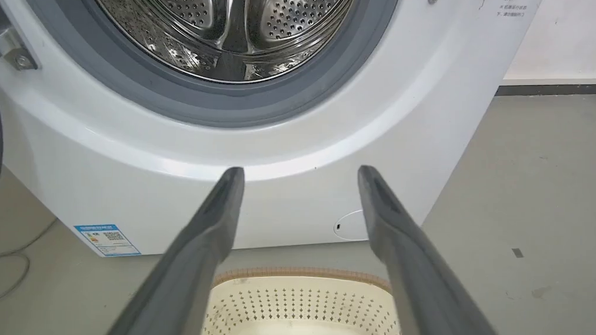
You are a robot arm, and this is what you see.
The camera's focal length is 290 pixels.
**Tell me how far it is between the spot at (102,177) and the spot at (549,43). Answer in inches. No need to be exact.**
Looks like 46 in.

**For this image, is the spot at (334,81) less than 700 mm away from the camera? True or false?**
True

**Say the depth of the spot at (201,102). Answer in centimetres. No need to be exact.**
Maybe 36 cm.

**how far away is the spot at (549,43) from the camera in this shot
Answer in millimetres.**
819 mm from the camera.

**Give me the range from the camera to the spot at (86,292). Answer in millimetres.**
Depth: 540 mm.

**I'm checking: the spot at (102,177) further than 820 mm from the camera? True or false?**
False

